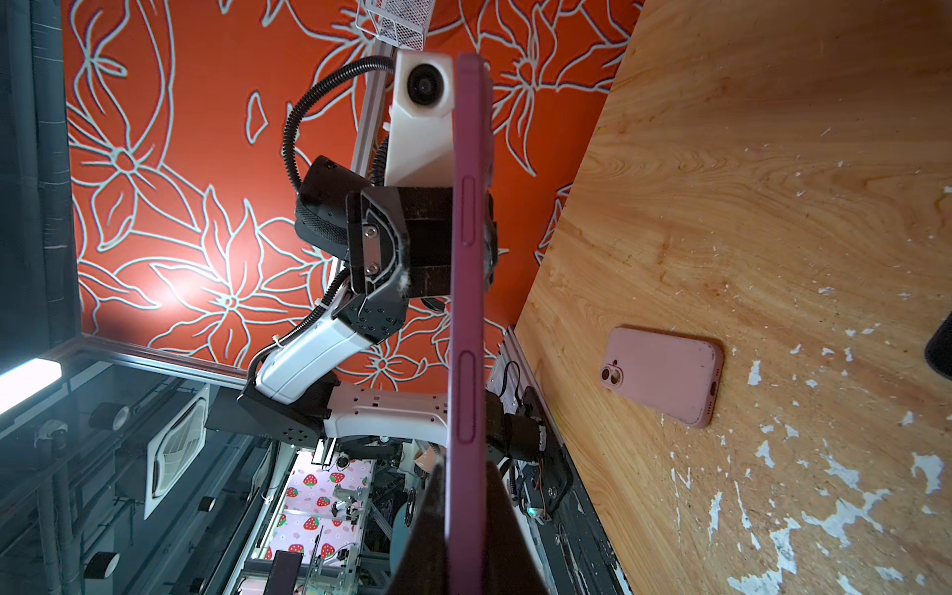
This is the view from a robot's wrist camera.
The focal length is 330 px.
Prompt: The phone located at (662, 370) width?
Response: 7.3 cm

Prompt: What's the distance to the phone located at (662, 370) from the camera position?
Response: 34.5 cm

